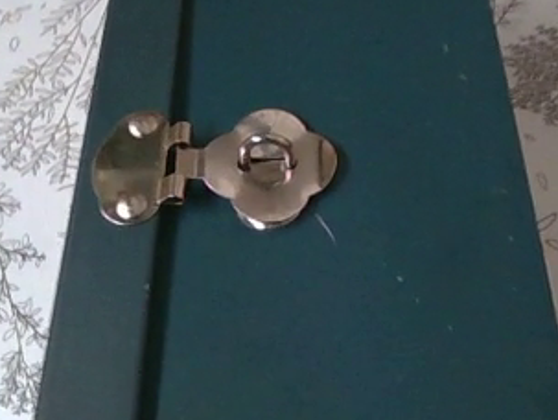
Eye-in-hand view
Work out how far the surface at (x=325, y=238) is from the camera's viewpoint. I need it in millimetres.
114 mm
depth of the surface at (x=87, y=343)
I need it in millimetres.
106 mm
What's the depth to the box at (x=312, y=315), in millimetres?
108 mm
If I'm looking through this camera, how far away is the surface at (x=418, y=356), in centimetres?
10.4 cm
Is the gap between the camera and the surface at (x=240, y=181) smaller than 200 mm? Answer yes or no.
yes
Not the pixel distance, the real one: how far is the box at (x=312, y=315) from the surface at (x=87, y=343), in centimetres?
3.3 cm
